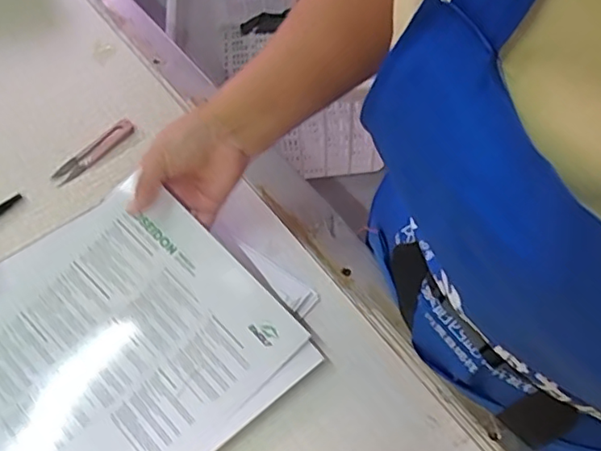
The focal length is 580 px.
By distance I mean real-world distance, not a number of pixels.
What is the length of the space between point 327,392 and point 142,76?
17.81 inches

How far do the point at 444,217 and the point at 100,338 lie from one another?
351 mm

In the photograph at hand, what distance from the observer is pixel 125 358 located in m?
0.49

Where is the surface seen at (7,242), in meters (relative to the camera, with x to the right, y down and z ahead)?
(-0.292, 0.017, 0.587)

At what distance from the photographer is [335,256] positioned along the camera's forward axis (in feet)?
1.83

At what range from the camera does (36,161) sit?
2.095ft

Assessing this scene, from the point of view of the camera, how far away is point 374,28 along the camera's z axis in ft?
1.47

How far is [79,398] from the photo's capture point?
1.554ft

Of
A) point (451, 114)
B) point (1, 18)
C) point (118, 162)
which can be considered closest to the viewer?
point (451, 114)

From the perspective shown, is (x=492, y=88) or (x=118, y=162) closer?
(x=492, y=88)

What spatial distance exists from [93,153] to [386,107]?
46.7cm

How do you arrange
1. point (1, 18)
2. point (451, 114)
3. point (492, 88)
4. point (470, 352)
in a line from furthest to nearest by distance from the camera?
point (1, 18) → point (470, 352) → point (451, 114) → point (492, 88)

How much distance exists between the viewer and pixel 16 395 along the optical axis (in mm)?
484

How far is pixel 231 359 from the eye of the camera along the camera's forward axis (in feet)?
1.60

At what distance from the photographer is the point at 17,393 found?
0.48 meters

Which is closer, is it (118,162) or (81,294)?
(81,294)

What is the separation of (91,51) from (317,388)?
532mm

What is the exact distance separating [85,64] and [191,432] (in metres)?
0.49

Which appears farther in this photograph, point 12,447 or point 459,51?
point 12,447

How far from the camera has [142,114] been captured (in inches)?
26.79

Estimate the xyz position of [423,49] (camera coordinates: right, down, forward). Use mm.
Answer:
(48, -69, 224)

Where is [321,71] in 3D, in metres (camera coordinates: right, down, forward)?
(0.017, -0.126, 0.470)

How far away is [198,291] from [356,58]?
0.778ft
